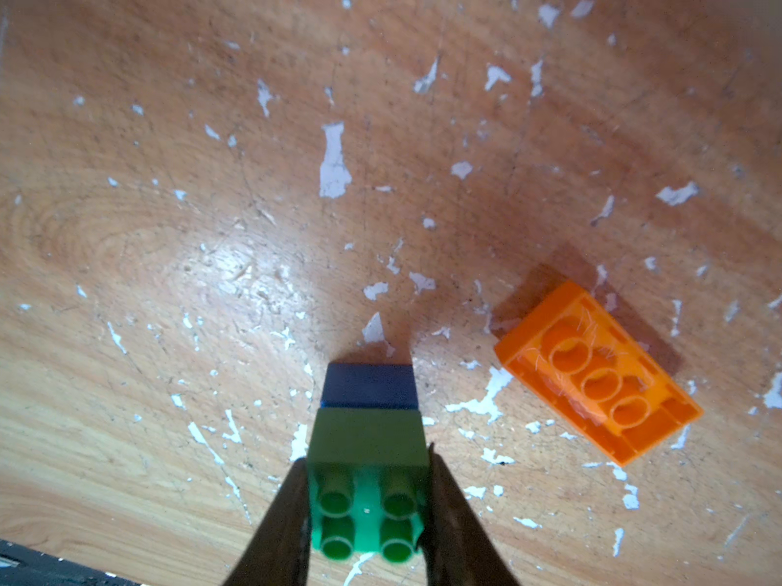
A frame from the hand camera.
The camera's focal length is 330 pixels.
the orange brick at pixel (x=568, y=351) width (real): 3 centimetres
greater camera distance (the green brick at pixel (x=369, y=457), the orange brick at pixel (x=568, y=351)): the orange brick
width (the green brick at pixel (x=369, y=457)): 3 centimetres
